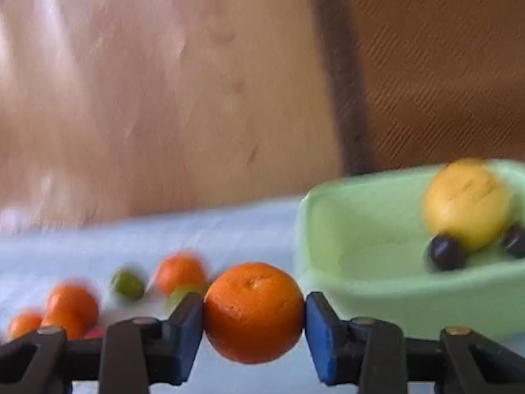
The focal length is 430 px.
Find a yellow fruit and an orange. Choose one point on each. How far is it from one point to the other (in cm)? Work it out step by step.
Yellow fruit: at (466, 203), depth ≈ 26.1 cm
Orange: at (254, 308), depth ≈ 13.4 cm
Gap in the image plane ≈ 14.5 cm
Depth gap = 26.1 - 13.4 = 12.7 cm
Total distance = √(gap in the image plane² + depth gap²) = √(14.5² + 12.7²) = 19.3 cm
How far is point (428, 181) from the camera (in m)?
0.32
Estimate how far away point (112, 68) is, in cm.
49.5
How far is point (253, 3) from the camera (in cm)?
42.9
